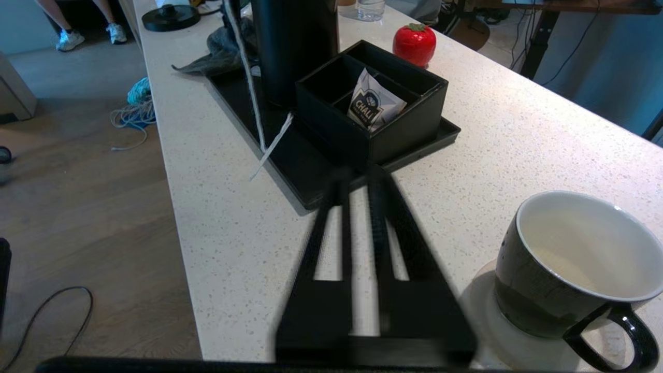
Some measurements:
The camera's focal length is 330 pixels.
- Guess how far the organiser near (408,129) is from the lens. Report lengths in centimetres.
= 39.9
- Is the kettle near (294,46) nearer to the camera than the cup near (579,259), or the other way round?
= cup
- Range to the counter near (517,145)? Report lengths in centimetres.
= 45.0
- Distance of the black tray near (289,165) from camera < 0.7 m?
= Yes
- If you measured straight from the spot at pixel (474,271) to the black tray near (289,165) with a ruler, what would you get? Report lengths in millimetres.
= 245
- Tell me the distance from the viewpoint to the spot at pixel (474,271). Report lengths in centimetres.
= 32.0
